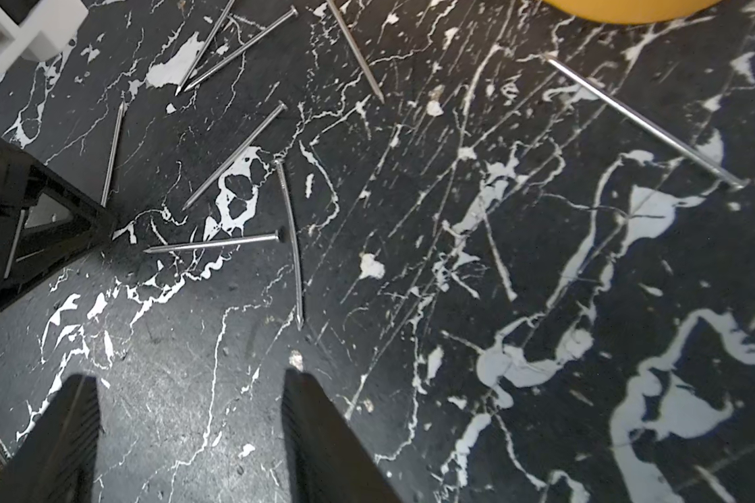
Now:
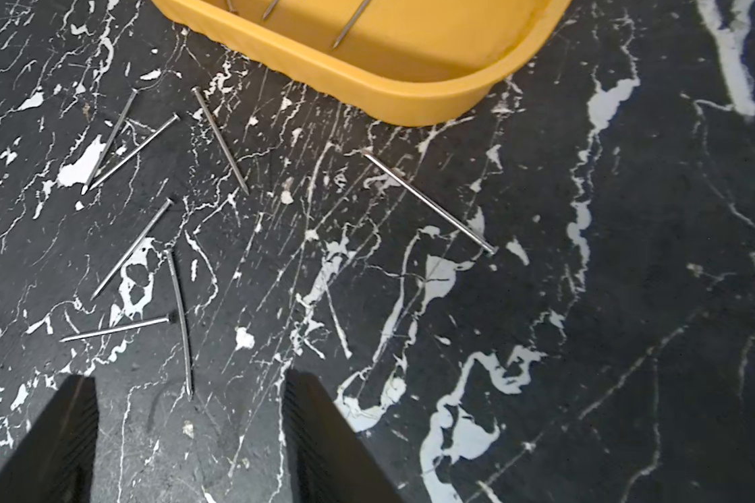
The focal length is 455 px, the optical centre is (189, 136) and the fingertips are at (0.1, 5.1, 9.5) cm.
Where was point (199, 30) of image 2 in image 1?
out of view
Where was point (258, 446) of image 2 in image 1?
[385, 389]
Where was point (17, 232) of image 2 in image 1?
[99, 134]
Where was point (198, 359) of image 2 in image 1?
[311, 284]
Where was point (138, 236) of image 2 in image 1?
[241, 144]
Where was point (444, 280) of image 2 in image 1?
[658, 217]
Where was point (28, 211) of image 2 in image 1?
[111, 112]
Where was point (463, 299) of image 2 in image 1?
[685, 242]
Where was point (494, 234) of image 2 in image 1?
[739, 165]
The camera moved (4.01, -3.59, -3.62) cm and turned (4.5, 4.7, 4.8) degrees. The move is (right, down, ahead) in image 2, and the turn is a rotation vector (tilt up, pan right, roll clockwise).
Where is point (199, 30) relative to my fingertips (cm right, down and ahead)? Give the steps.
Same point in image 1: out of view, so can't triangulate
Depth by eye ≈ 29.4 cm
Right of the camera ≈ 0.6 cm
Down from the camera ≈ -6.4 cm
Offset = (right, down, depth) − fingertips = (0.6, -6.4, 29.4) − (0.1, 5.1, 9.5) = (0.5, -11.5, 19.9) cm
Would closing now pinch that exact spot? no
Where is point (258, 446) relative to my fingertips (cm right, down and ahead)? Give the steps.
Same point in image 1: (385, 389)
Lens distortion: small
Corrected for the turn = (385, 389) rotated by (-4.5, -4.7, -4.8) degrees = (372, 412)
Shift in x = 372 − 258 = 114 px
Pixels from centre = 372 − 189 = 183 px
Depth = (focal length × move right − pixels from centre × move ahead) ÷ shift = (455 × 4.01 − 183 × (-3.62)) ÷ 114 = (1824.55 − (-662.46)) ÷ 114 = 2487.01 ÷ 114 = 21.8 cm
Right of the camera ≈ 3.3 cm
Down from the camera ≈ 13.9 cm
Offset = (right, down, depth) − fingertips = (3.3, 13.9, 21.8) − (0.1, 5.1, 9.5) = (3.2, 8.8, 12.3) cm
Would closing now pinch that exact spot? no
